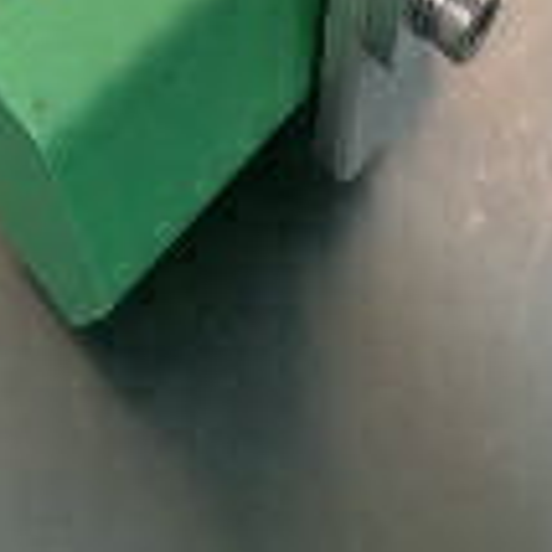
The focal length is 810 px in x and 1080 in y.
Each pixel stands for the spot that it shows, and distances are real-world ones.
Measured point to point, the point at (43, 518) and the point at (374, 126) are 73 mm apart.
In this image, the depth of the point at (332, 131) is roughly 140 mm.
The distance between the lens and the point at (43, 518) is 121 mm.
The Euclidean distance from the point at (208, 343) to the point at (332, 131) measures 35 mm.
